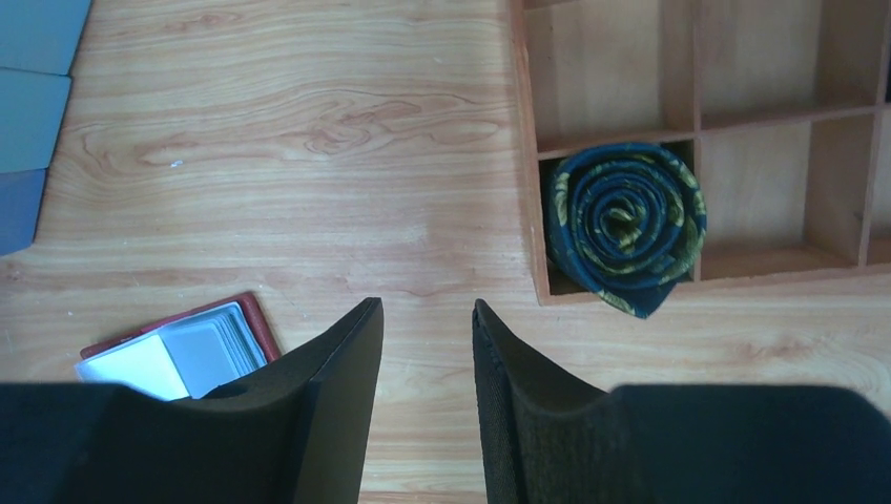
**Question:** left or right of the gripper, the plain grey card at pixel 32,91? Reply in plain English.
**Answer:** To line up with the plain grey card at pixel 32,91, the gripper must shift left.

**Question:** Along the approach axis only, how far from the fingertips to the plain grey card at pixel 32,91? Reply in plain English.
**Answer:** Along where the gripper points, the separation between its tips and the plain grey card at pixel 32,91 is 17.9 centimetres.

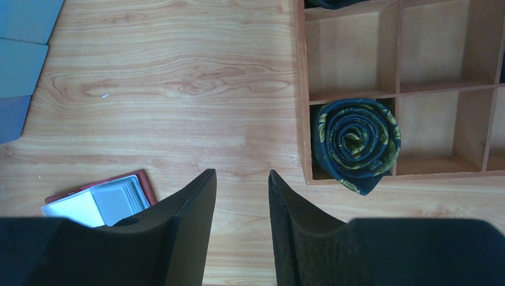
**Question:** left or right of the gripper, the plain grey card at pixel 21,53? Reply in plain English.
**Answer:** To line up with the plain grey card at pixel 21,53, the gripper must shift left.

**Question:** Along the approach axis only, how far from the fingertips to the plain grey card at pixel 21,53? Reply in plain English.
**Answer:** Along where the gripper points, the separation between its tips and the plain grey card at pixel 21,53 is 17.5 centimetres.

